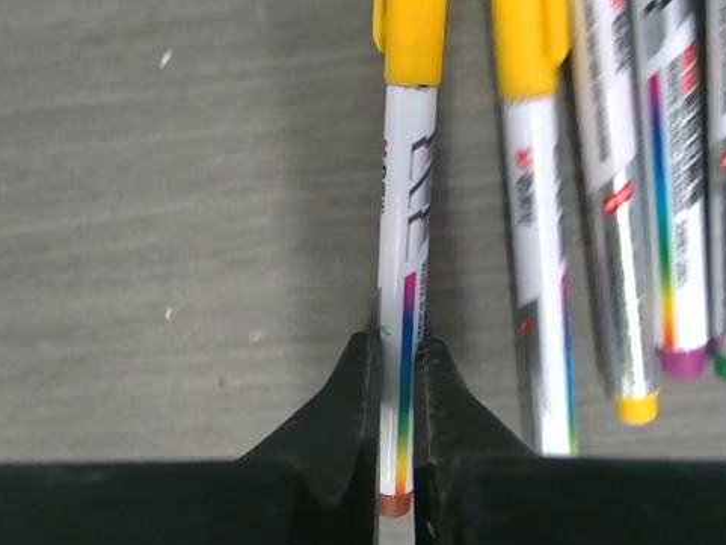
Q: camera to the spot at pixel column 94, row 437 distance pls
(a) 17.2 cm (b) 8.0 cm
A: (a)
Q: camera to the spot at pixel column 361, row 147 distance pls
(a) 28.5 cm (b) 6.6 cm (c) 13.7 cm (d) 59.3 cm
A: (c)
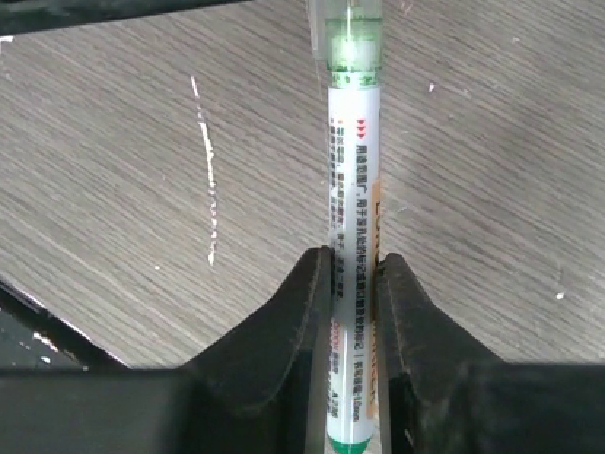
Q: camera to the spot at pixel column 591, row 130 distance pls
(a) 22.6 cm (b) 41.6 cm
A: (a)
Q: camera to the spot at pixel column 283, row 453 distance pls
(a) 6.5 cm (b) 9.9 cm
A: (a)
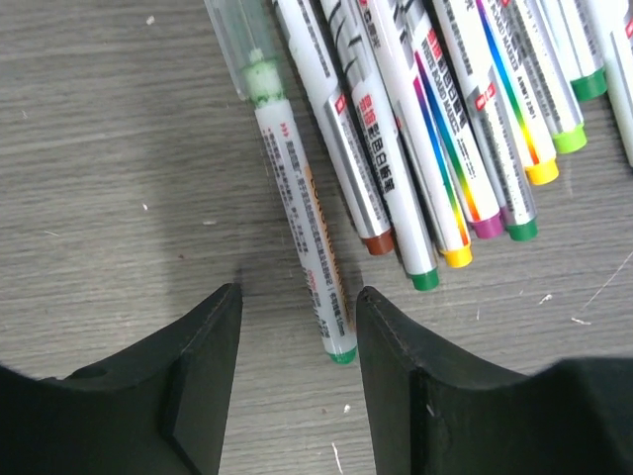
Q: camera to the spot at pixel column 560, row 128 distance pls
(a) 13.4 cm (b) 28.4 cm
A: (a)
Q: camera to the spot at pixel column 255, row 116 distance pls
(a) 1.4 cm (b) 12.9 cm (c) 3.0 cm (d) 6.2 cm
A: (b)
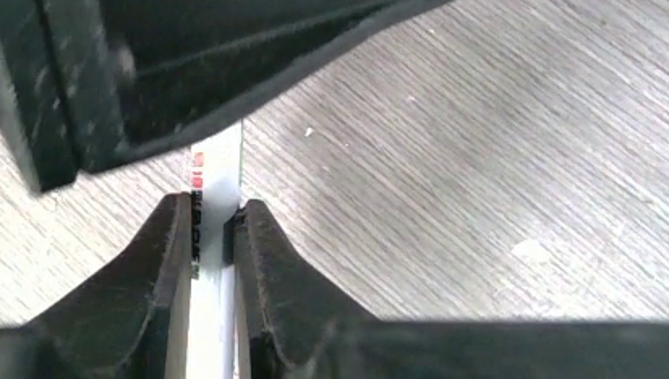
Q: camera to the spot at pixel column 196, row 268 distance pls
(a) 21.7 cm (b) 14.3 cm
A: (b)
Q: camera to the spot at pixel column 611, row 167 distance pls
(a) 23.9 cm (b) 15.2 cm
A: (a)
